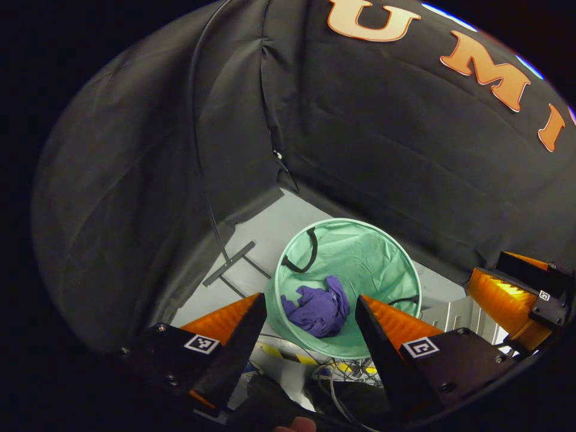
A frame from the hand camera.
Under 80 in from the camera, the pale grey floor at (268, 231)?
Yep
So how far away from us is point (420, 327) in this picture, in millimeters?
The camera is separated from point (420, 327) by 73 mm.
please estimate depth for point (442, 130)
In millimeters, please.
Point (442, 130) has a depth from the camera of 397 mm.
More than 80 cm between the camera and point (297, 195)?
Yep
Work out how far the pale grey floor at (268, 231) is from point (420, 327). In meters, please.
From the pale grey floor at (268, 231) to point (420, 327) it is 0.915 m.
